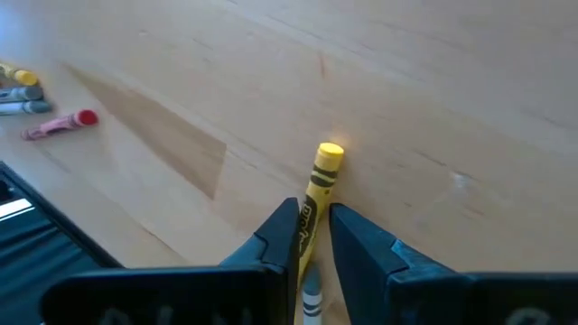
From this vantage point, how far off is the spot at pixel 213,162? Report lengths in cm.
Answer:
Around 13 centimetres.
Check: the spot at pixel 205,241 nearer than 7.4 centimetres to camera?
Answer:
Nope.
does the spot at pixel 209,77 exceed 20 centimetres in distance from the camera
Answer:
Nope.
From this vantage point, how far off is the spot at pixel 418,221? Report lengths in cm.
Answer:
Maybe 10 centimetres.
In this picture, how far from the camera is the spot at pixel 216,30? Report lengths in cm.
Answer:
It's 11 centimetres away.
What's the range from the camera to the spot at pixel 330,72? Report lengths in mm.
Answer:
The camera is 95 millimetres from the spot at pixel 330,72.
